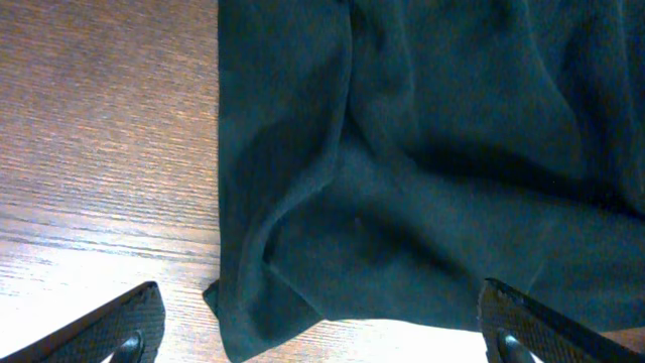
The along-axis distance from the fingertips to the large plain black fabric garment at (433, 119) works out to 10.2 centimetres.
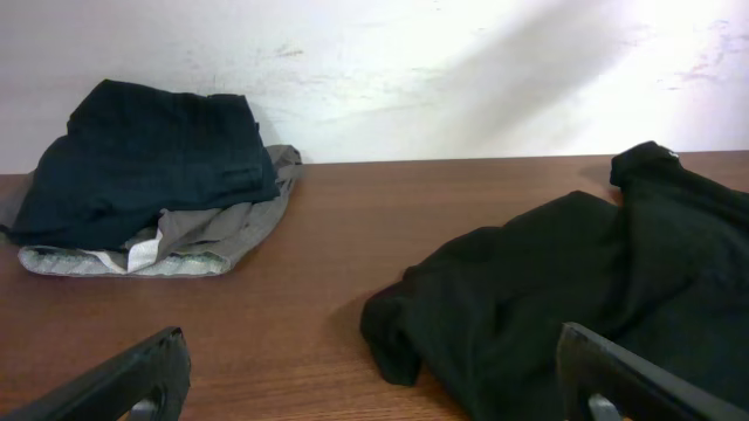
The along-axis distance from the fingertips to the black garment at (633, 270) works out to 21.5 centimetres.
